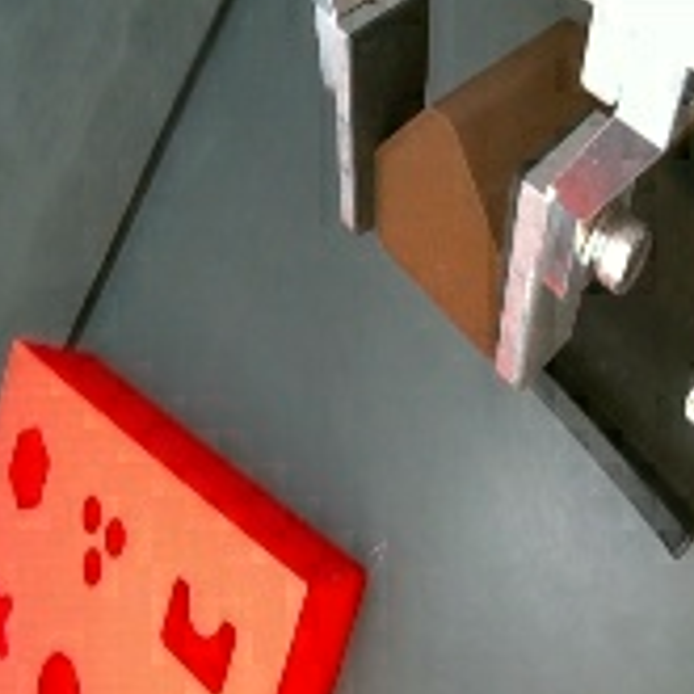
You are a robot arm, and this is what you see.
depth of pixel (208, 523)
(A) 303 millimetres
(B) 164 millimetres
A
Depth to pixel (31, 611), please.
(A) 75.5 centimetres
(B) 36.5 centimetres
B
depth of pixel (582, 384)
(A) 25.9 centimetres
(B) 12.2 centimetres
A
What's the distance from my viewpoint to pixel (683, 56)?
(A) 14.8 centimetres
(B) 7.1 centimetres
B
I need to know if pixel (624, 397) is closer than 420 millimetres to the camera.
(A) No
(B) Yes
B
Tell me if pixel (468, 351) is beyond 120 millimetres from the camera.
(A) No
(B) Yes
B
